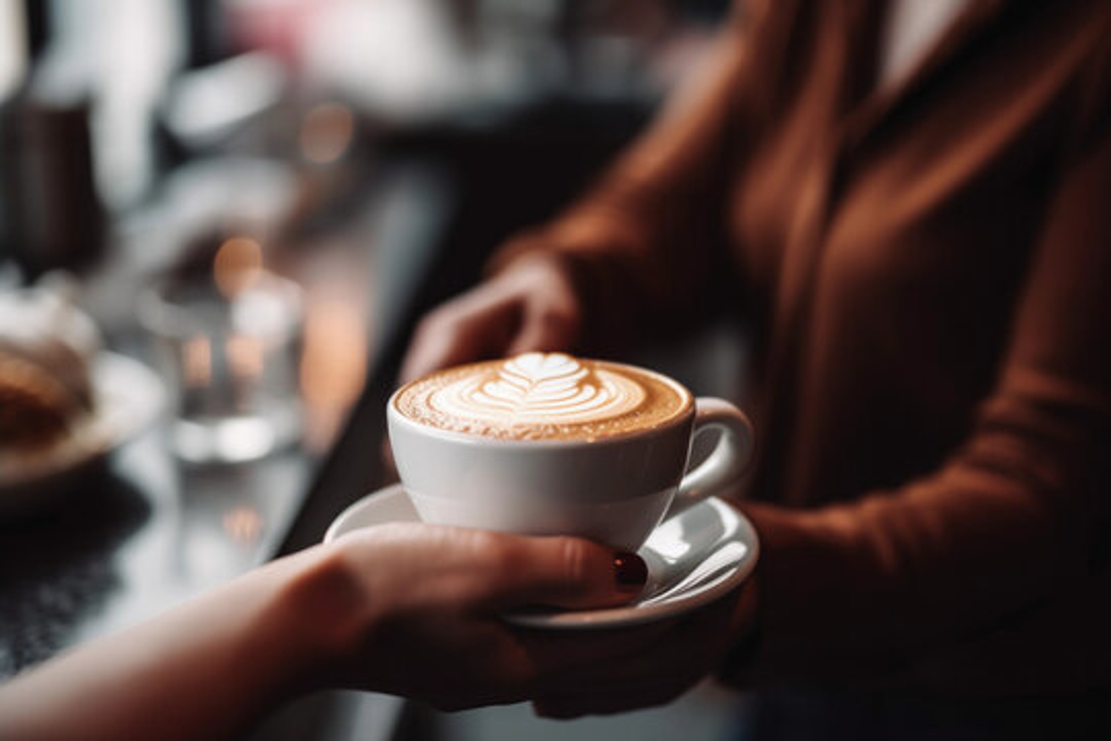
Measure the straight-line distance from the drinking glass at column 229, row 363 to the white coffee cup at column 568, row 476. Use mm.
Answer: 349
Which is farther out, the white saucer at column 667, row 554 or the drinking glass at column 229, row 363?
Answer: drinking glass
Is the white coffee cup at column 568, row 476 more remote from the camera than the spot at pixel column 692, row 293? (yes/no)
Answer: no
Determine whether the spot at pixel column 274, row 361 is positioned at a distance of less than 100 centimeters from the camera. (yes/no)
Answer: yes
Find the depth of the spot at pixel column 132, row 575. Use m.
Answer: 0.705
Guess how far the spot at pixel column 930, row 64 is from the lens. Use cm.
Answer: 79.2
